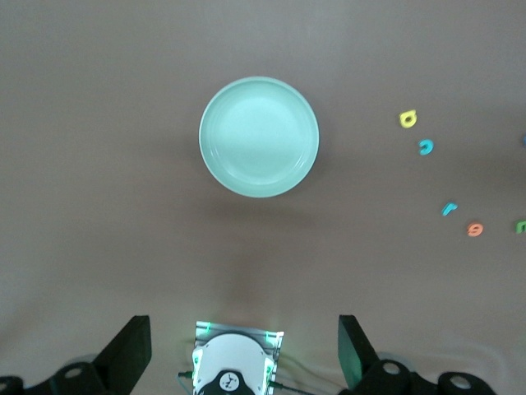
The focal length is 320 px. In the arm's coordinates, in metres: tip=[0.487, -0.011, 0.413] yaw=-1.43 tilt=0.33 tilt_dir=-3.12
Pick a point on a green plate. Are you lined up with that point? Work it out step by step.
Green plate: pixel (258, 129)
Where the gripper would land: (268, 139)
Error right in the picture ≈ -0.017 m
Error up in the picture ≈ 0.018 m
Picture right, in the arm's axes = (cos(yaw), sin(yaw)) = (cos(-1.43), sin(-1.43)) = (0.140, -0.990)
Picture up, in the arm's axes = (-sin(yaw), cos(yaw)) = (0.990, 0.140)
Move = error right × picture right + error up × picture up = -0.017 × (0.140, -0.990) + 0.018 × (0.990, 0.140) = (0.015, 0.019) m
Goal = tip + move = (0.487, -0.011) + (0.015, 0.019) = (0.502, 0.008) m
Distance to move = √(0.015² + 0.019²) = 0.024 m
Lined up (within 0.02 m)? 0.024 ≥ 0.02, so no
